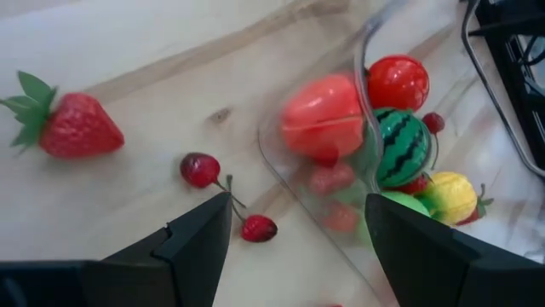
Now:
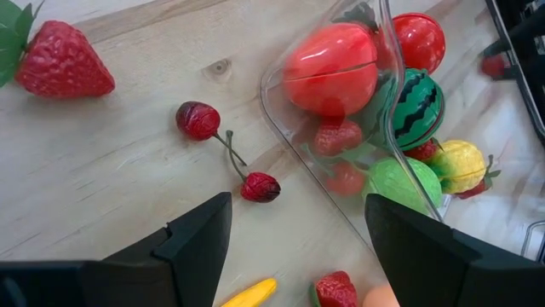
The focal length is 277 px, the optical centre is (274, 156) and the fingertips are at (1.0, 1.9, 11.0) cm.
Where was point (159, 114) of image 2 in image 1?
[164, 163]
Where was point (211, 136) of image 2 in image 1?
[212, 183]
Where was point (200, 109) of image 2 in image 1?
[202, 161]
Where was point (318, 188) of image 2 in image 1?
[315, 225]
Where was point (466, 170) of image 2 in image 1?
[457, 203]
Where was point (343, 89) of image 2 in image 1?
[335, 135]
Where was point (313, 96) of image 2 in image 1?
[308, 143]
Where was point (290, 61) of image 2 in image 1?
[286, 111]
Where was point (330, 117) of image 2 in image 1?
[324, 160]
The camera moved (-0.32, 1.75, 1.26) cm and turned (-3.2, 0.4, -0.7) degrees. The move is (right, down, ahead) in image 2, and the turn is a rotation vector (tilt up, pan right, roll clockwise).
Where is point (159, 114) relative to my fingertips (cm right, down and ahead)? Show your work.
Match in image 1: (164, 163)
Lens distortion: small
Without the rotation = (164, 163) rotated by (3.2, -0.4, 0.7) degrees = (162, 146)
Disparity in y = 146 - 114 = 32 px
Pixels from centre = 146 - 156 = -10 px
Depth = (focal length * move down - pixels from centre * move ahead) / disparity = (277 * 1.75 - (-10) * 1.26) / 32 = (484.75 - (-12.6)) / 32 = 497.35 / 32 = 15.5 cm
Right of the camera = (x - centre x) * depth / focal length = (159 - 274) * 15.5 / 277 = -6.4 cm
Down from the camera = (y - centre y) * depth / focal length = (114 - 156) * 15.5 / 277 = -2.4 cm
Offset = (right, down, depth) - fingertips = (-6.4, -2.4, 15.5) - (1.0, 1.9, 11.0) = (-7.4, -4.3, 4.5) cm
Would closing now pinch that exact spot? no
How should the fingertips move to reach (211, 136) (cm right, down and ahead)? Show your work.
Match in image 1: (212, 183)
Lens distortion: small
Without the rotation = (212, 183) rotated by (3.2, -0.4, 0.7) degrees = (210, 167)
Disparity in y = 167 - 136 = 31 px
Pixels from centre = 167 - 156 = 11 px
Depth = (focal length * move down - pixels from centre * move ahead) / disparity = (277 * 1.75 - 11 * 1.26) / 31 = (484.75 - 13.86) / 31 = 470.89 / 31 = 15.2 cm
Right of the camera = (x - centre x) * depth / focal length = (211 - 274) * 15.2 / 277 = -3.5 cm
Down from the camera = (y - centre y) * depth / focal length = (136 - 156) * 15.2 / 277 = -1.1 cm
Offset = (right, down, depth) - fingertips = (-3.5, -1.1, 15.2) - (1.0, 1.9, 11.0) = (-4.5, -3.0, 4.2) cm
Would closing now pinch that exact spot? no
